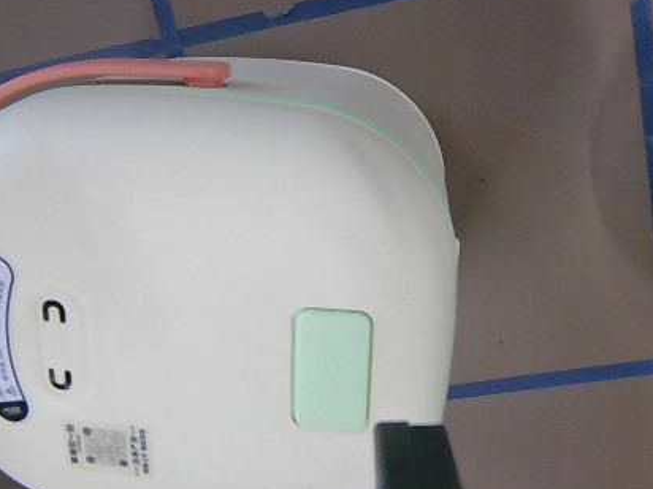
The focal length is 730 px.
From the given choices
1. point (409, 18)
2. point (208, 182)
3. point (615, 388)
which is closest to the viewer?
point (208, 182)

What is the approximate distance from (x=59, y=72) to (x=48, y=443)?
0.134 metres

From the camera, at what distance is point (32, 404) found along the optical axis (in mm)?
267

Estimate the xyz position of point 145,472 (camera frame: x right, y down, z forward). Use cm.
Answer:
(-6.5, 8.1, 27.1)

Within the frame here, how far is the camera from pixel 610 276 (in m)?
0.412

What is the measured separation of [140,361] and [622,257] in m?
0.278

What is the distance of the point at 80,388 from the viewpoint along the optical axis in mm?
261

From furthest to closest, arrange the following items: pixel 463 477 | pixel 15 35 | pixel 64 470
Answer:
pixel 463 477
pixel 15 35
pixel 64 470

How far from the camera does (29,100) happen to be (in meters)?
0.248

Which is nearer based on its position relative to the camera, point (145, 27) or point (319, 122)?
point (319, 122)

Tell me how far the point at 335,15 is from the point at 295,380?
8.44 inches

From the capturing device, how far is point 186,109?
0.772 ft

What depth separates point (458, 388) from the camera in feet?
1.486

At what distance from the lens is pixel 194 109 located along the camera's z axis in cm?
23.5

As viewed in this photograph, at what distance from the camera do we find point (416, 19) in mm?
376

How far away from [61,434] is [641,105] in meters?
0.314

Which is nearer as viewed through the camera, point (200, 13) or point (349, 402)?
point (349, 402)

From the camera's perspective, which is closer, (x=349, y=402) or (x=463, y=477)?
(x=349, y=402)

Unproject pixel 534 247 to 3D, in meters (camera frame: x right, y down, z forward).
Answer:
(0.119, 0.002, 0.413)

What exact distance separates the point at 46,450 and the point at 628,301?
1.021ft

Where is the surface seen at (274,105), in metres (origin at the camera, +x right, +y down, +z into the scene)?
(-0.017, -0.045, 0.235)

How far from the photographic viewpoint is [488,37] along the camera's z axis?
14.71 inches
